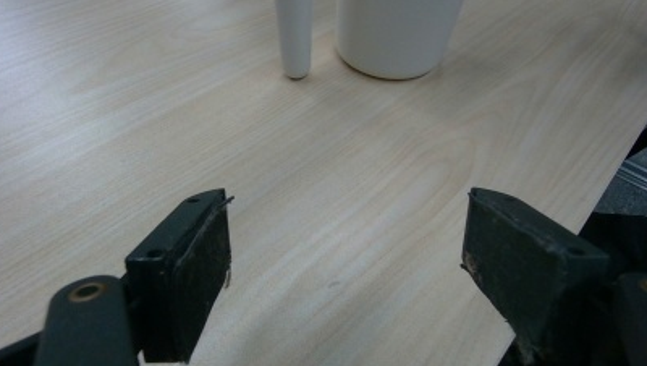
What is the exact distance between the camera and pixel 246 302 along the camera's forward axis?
0.413 ft

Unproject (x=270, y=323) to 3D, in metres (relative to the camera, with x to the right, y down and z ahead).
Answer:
(-0.018, 0.049, 0.122)

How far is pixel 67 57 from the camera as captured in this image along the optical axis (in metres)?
0.217

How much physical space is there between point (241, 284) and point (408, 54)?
0.496 ft

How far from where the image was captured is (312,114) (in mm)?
192

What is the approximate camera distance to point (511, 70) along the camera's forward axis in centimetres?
22.7

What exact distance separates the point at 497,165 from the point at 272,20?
18.6 centimetres

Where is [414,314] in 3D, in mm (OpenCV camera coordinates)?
(33, 47, 126)

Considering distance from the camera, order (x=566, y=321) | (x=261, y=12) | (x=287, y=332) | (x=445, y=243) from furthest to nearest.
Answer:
(x=261, y=12) > (x=445, y=243) > (x=287, y=332) > (x=566, y=321)

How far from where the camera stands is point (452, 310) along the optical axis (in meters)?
0.127

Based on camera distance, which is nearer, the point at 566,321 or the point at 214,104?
the point at 566,321

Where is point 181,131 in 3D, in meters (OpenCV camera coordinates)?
(-0.073, -0.026, 0.180)

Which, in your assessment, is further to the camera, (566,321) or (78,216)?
(78,216)

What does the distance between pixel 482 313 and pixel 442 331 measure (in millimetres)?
17

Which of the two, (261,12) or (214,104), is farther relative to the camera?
(261,12)

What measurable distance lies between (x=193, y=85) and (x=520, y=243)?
0.190m

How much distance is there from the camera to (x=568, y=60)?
23.8cm

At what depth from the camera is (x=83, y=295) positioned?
2.38 inches

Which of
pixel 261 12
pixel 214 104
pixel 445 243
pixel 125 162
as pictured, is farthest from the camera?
pixel 261 12

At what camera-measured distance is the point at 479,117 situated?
195 mm

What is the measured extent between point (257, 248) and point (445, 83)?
15.3cm

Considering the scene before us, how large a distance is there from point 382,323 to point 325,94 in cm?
13.0

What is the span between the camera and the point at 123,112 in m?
0.188
